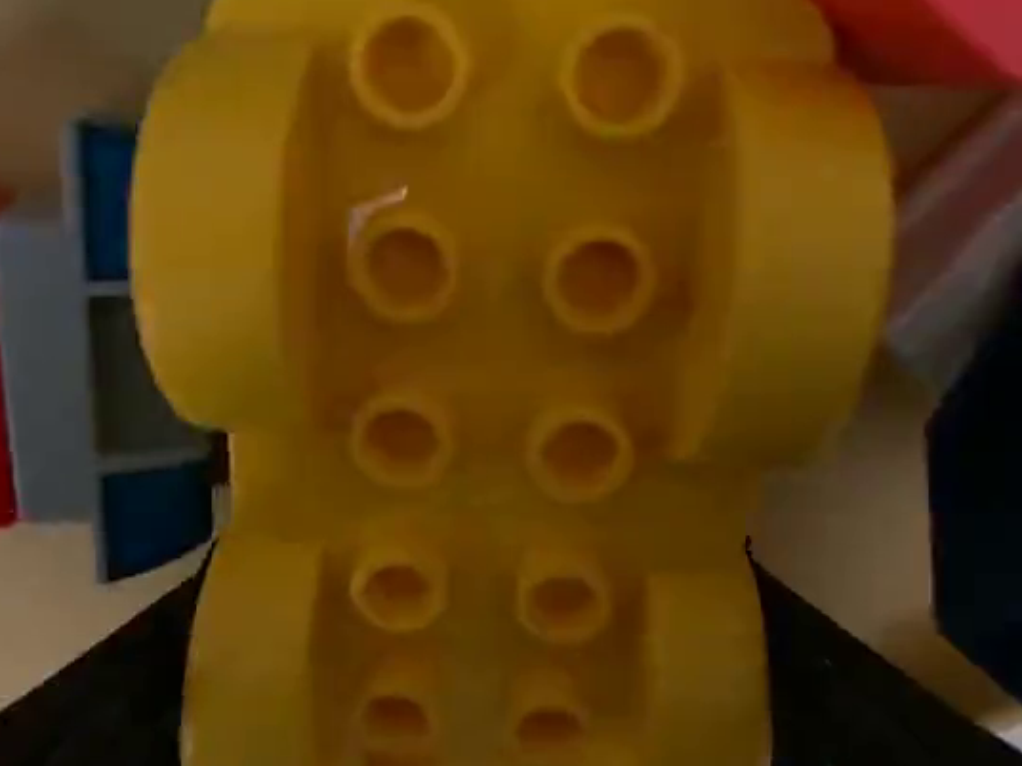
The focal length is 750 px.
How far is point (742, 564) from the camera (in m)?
0.073
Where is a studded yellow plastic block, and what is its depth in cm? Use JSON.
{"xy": [494, 340], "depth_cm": 6.7}
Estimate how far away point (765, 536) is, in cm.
9.4
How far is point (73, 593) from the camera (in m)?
0.105
